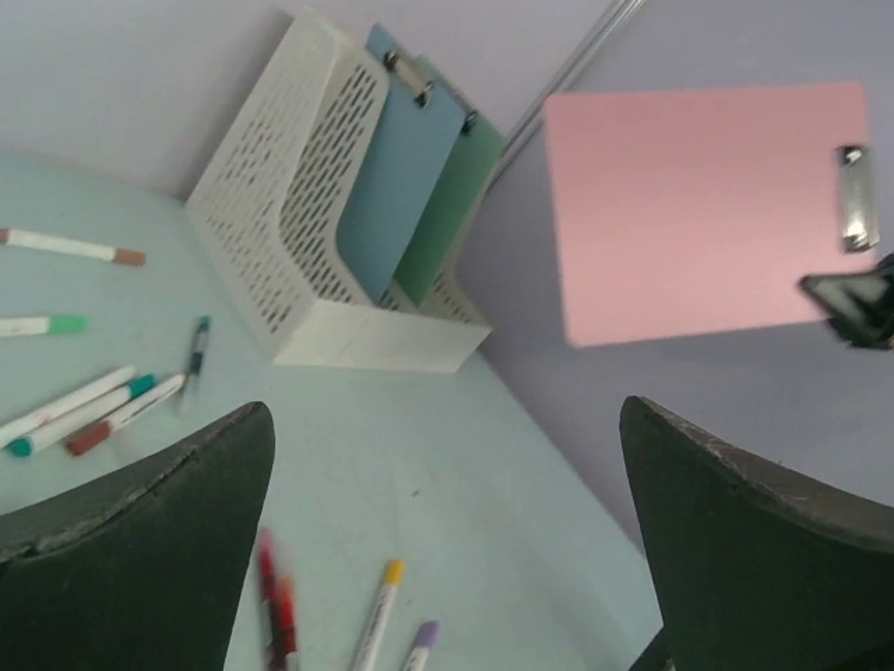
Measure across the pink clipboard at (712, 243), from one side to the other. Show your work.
Real span ≈ 21.1 cm
Edge pixels: (705, 91), (716, 330)
Span in the image = √((716 − 705)² + (330 − 91)²) = 239 px
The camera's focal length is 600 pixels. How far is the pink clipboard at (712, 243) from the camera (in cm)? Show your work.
Depth = focal length × real span / span in the image = 600 × 21.1 / 239 = 53.0 cm
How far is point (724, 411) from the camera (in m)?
0.836
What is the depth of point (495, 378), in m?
0.960
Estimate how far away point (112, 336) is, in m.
0.493
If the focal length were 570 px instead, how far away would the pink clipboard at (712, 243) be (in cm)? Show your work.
Depth = focal length × real span / span in the image = 570 × 21.1 / 239 = 50.3 cm
